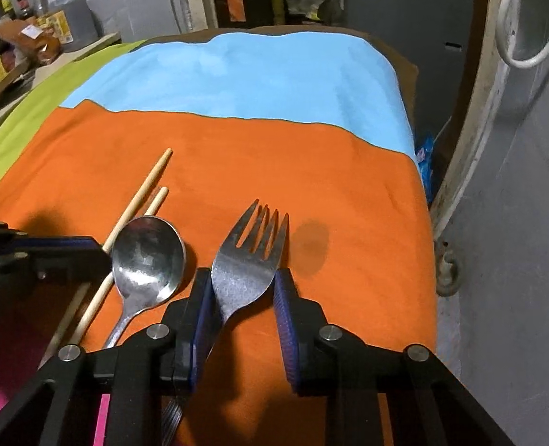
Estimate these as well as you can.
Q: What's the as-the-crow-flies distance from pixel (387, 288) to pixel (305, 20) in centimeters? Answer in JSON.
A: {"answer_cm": 176.9}
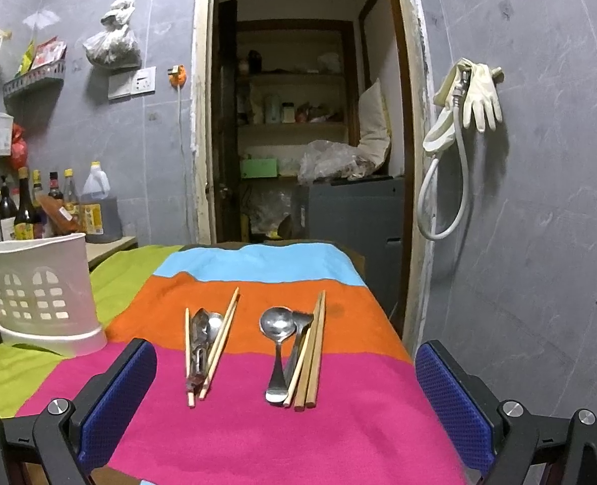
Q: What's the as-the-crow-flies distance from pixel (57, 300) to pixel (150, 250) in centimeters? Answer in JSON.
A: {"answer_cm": 41.7}
